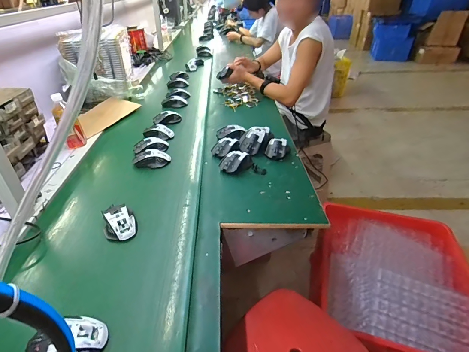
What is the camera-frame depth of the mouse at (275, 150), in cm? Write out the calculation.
Edge pixels: (265, 149), (288, 149)
Real size across the line of sight ~ 7.4 cm
Size in pixels = 288 - 265 = 23 px
Focal length ~ 280 px
Depth = focal length * real size / size in pixels = 280 * 7.4 / 23 = 90.1 cm
